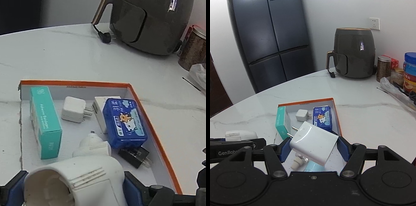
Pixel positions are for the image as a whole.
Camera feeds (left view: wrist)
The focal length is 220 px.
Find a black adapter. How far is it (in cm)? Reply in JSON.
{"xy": [134, 157], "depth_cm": 36.0}
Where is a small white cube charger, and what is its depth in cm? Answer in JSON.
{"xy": [73, 109], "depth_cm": 39.8}
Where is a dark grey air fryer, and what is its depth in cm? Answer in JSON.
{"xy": [152, 13], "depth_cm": 55.9}
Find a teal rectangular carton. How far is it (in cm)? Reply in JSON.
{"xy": [45, 122], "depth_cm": 31.1}
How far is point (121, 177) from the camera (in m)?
0.124
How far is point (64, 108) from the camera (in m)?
0.398
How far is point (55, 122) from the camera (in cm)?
31.4
